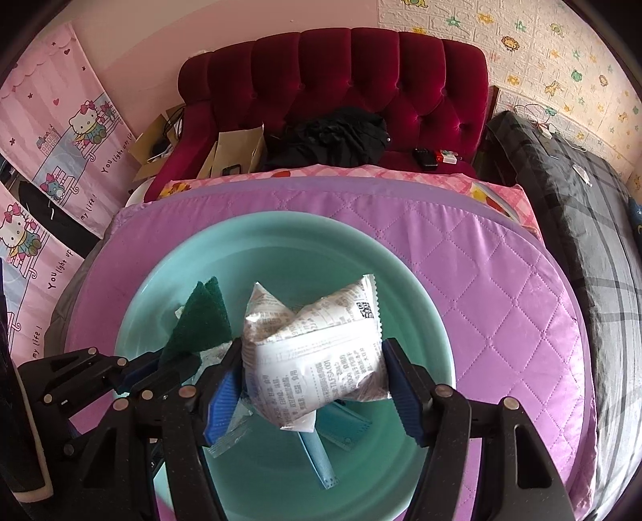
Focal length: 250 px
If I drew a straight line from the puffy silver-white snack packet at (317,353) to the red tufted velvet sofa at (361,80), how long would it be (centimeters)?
Around 94.7 cm.
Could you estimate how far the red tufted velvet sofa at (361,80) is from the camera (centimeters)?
Around 66.5 cm.
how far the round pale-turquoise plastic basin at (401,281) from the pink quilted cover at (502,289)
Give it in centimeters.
Around 16.9 cm.
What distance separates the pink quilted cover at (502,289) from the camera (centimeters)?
Around 22.5 cm.
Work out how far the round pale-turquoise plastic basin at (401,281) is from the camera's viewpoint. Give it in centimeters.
Around 16.0 cm.
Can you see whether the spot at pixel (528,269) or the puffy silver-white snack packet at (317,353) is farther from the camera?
The spot at pixel (528,269).
